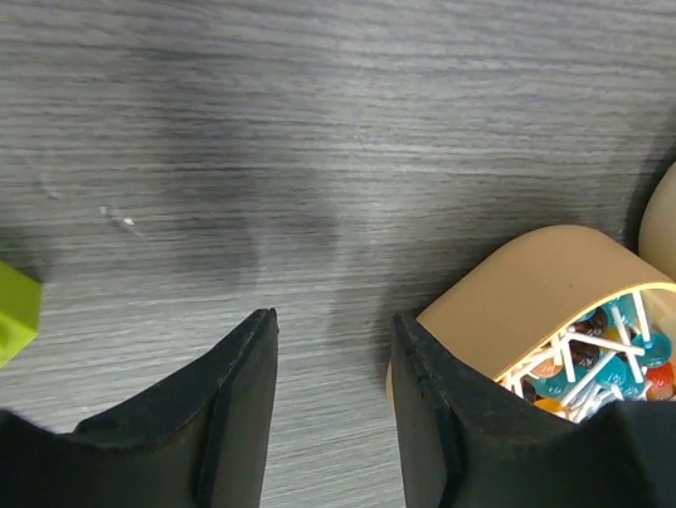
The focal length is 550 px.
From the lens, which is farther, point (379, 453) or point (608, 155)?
point (379, 453)

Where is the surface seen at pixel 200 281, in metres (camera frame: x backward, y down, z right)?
(-0.151, 0.008, -0.038)

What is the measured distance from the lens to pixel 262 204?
14.5 cm

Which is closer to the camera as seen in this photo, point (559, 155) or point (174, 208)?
point (174, 208)

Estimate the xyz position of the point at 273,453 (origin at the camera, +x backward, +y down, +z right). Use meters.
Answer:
(-0.203, 0.075, -0.024)

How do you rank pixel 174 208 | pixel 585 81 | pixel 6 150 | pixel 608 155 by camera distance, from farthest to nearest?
pixel 608 155 > pixel 585 81 > pixel 174 208 > pixel 6 150

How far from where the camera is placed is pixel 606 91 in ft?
0.55

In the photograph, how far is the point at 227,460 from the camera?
82 mm

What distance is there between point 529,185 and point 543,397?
8.4 cm

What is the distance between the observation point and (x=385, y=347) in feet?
0.63

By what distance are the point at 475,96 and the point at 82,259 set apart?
112mm

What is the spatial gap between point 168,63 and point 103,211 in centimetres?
3.9

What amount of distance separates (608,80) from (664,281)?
0.06 m

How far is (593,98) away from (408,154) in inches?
2.50

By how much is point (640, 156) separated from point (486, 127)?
0.07 metres

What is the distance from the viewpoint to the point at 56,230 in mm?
129

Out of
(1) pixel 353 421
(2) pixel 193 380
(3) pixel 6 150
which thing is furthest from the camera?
(1) pixel 353 421

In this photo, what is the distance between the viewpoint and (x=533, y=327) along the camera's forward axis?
0.15m

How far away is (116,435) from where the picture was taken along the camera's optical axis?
66 millimetres

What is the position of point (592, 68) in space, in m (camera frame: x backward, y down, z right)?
(-0.160, -0.055, 0.075)

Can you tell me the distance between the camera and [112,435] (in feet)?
0.22

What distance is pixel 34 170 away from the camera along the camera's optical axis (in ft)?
0.39

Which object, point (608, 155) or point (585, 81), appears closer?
point (585, 81)
